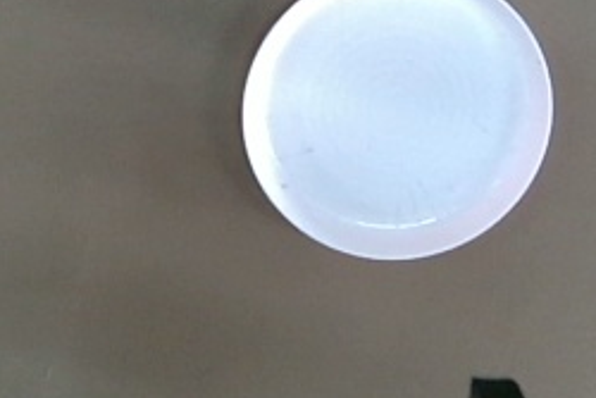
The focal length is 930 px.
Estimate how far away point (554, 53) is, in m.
0.564
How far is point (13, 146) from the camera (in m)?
0.577
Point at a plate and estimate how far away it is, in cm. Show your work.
Location: (396, 106)
Edges: (259, 180), (536, 42)
Size in pixels = sqrt((536 - 259)^2 + (180 - 42)^2) = 309 px
Physical size ≈ 18.5 cm
Depth = focal length * physical size / size in pixels = 930 * 18.5 / 309 = 55.7 cm
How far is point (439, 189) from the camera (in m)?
0.578
